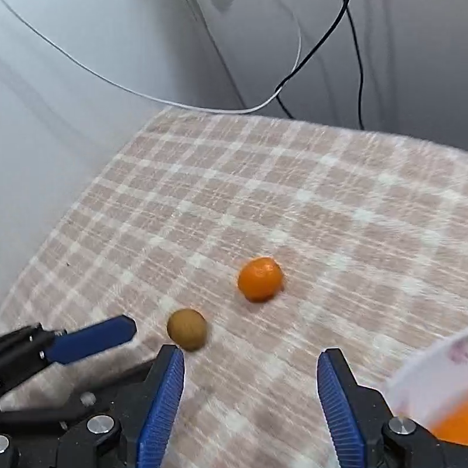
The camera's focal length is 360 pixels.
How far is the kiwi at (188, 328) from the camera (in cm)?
21.9
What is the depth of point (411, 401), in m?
0.134
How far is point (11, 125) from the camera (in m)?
0.299
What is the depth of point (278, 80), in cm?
46.4
